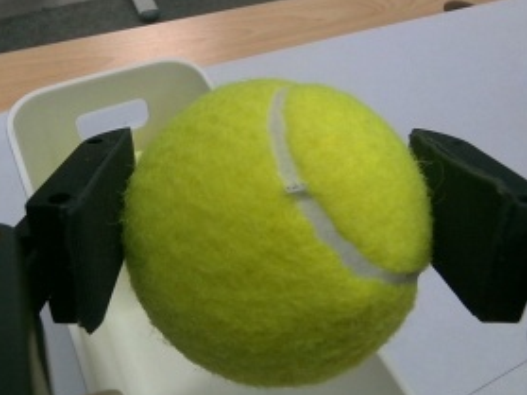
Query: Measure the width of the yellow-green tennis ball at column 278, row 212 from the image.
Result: It measures about 0.065 metres.
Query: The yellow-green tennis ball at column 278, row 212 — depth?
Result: 0.072 metres, roughly.
